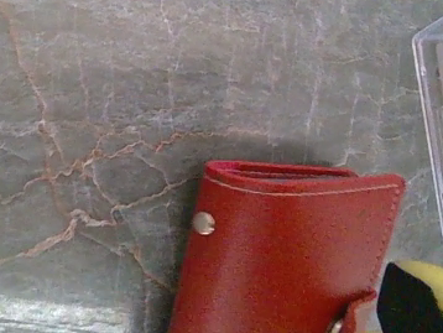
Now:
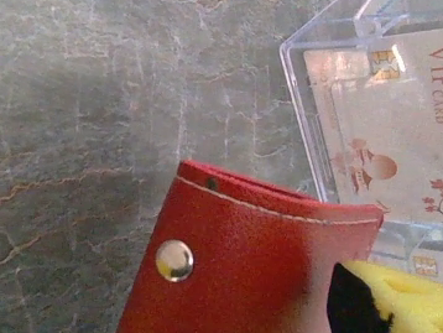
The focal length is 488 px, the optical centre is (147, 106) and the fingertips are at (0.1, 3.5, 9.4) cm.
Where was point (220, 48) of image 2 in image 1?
[356, 34]
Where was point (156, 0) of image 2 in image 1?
out of view
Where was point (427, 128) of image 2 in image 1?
out of view
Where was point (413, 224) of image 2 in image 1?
out of view
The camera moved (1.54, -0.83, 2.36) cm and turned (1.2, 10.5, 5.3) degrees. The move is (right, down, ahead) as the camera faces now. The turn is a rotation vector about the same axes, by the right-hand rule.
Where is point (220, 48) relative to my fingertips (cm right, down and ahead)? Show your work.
Same point in image 1: (356, 34)
Lens distortion: small
Without the rotation = (356, 34) rotated by (-1.2, -10.5, -5.3) degrees = (250, 34)
Parallax in x = 250 - 220 = 30 px
Pixels from centre = 250 - 147 = 103 px
Depth = (focal length * move right - pixels from centre * move ahead) / parallax = (488 * 1.54 - 103 * 2.36) / 30 = (751.52 - 243.08) / 30 = 508.44 / 30 = 16.9 cm
Right of the camera = (x - centre x) * depth / focal length = (220 - 147) * 16.9 / 488 = 2.5 cm
Down from the camera = (y - centre y) * depth / focal length = (48 - 106) * 16.9 / 488 = -2.0 cm
Offset = (right, down, depth) - fingertips = (2.5, -2.0, 16.9) - (0.1, 3.5, 9.4) = (2.4, -5.5, 7.5) cm
Would the fingertips close on that exact spot? no
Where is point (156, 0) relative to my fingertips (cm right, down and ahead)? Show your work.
Same point in image 1: out of view, so can't triangulate
Depth by eye ~ 14.2 cm
Right of the camera = (x - centre x) * depth / focal length = (156 - 147) * 14.2 / 488 = 0.3 cm
Down from the camera = (y - centre y) * depth / focal length = (0 - 106) * 14.2 / 488 = -3.1 cm
Offset = (right, down, depth) - fingertips = (0.3, -3.1, 14.2) - (0.1, 3.5, 9.4) = (0.2, -6.6, 4.8) cm
Would the fingertips close on that exact spot? no
